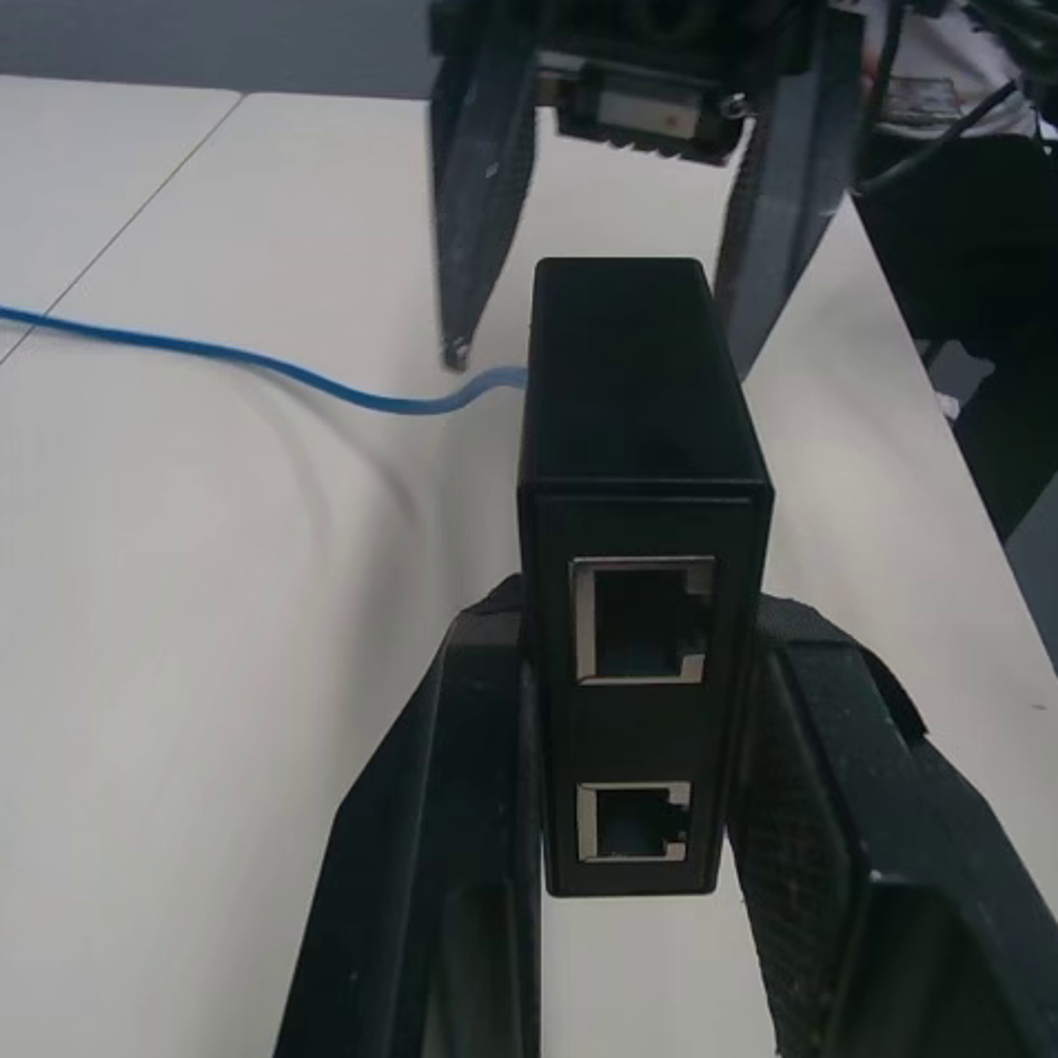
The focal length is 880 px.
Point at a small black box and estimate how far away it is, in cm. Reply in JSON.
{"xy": [644, 477], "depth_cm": 7.1}
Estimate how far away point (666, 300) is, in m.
0.096
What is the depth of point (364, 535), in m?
0.280
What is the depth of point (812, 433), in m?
0.331
